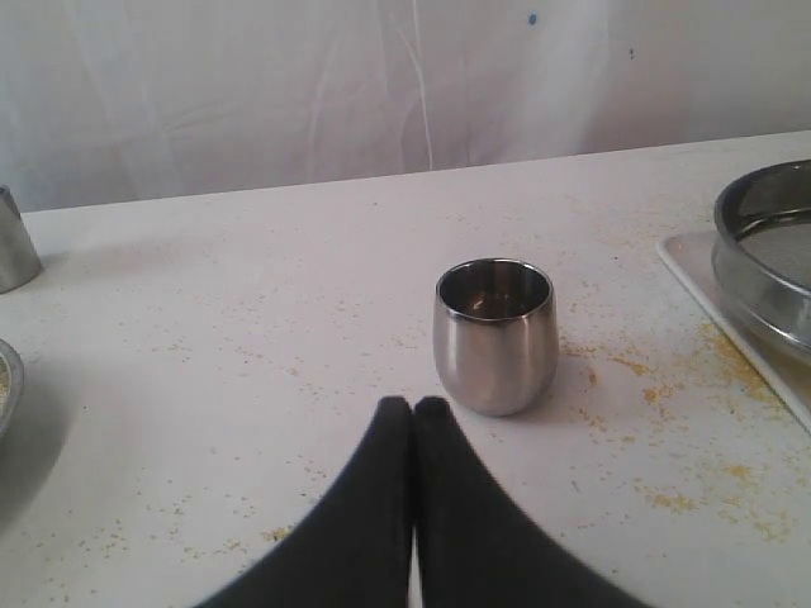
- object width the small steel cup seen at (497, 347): 6.9 centimetres.
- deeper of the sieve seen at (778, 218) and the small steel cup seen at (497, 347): The sieve.
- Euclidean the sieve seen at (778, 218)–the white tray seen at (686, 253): 7.1 centimetres.
